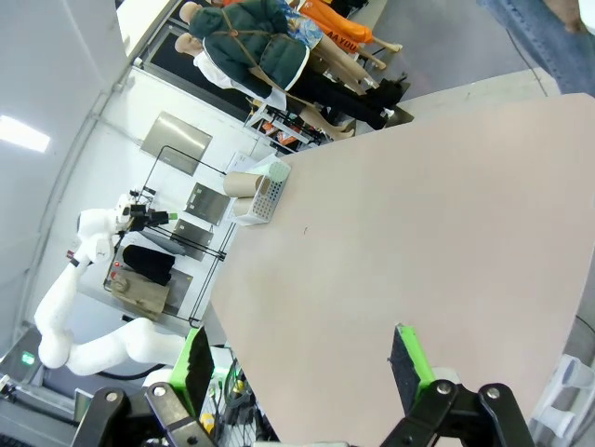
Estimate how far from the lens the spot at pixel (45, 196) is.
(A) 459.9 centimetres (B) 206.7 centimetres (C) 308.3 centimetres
C
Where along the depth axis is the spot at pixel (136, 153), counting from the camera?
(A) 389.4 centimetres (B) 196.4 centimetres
A
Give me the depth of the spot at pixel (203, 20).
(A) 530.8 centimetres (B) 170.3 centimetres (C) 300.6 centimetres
B
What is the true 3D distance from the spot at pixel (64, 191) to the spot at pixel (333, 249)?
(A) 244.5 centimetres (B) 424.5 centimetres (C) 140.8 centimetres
B
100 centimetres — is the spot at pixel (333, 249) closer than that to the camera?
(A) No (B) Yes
B
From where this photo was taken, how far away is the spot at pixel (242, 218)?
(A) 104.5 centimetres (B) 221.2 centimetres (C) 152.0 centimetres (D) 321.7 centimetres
A
